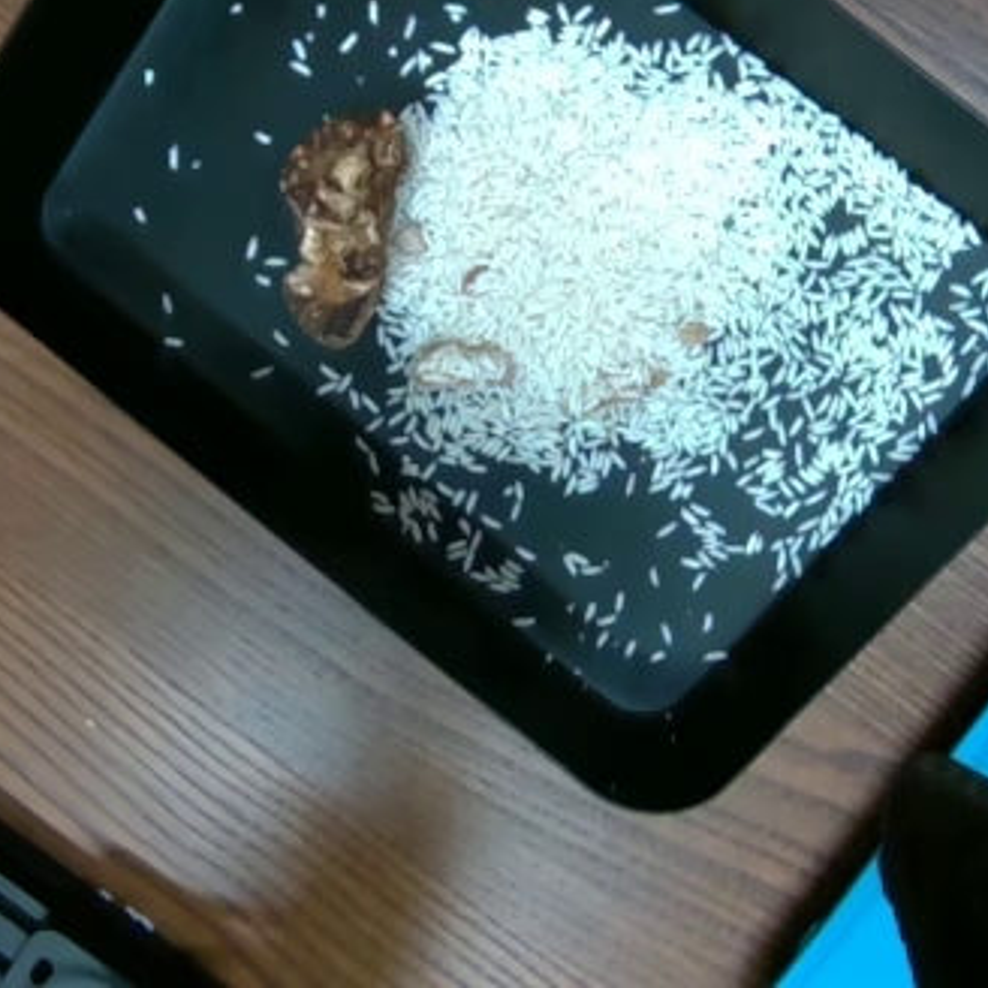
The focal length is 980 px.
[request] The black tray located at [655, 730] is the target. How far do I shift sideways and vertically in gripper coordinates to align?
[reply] right by 69 mm; down by 130 mm
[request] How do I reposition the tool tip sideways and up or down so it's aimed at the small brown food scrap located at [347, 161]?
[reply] left by 19 mm; up by 27 mm
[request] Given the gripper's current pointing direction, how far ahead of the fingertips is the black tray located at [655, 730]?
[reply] about 153 mm
